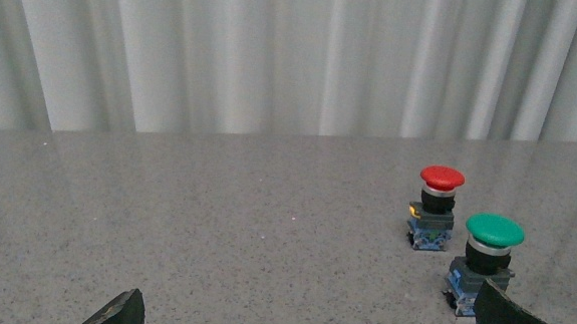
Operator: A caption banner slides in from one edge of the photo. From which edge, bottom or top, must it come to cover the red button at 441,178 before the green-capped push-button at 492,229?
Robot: top
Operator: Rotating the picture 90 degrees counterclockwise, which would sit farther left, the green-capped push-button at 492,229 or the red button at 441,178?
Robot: the red button
